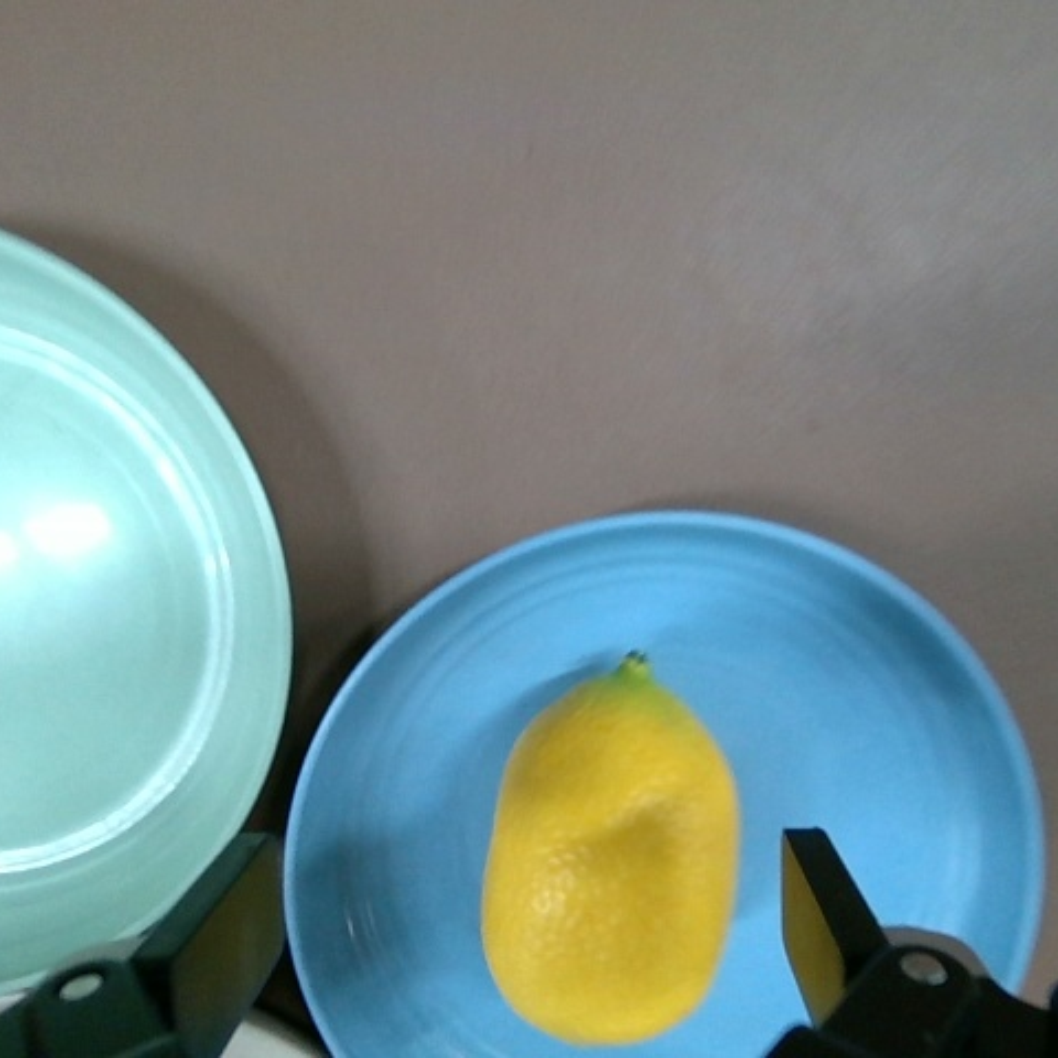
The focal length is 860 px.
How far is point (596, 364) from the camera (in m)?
0.226
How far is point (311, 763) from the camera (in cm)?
20.7
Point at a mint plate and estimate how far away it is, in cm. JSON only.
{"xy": [34, 596], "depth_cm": 21.6}
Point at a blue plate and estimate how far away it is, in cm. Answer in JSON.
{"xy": [915, 728], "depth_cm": 22.6}
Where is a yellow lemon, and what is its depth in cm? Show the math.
Pixel: (611, 849)
Endpoints: (493, 839), (737, 859)
Span in pixels = √((737 − 493)² + (859 − 839)²) = 245 px
Actual span ≈ 5.6 cm
Depth = focal length × actual span / span in pixels = 860 × 5.6 / 245 = 19.7 cm
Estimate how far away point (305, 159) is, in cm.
21.8
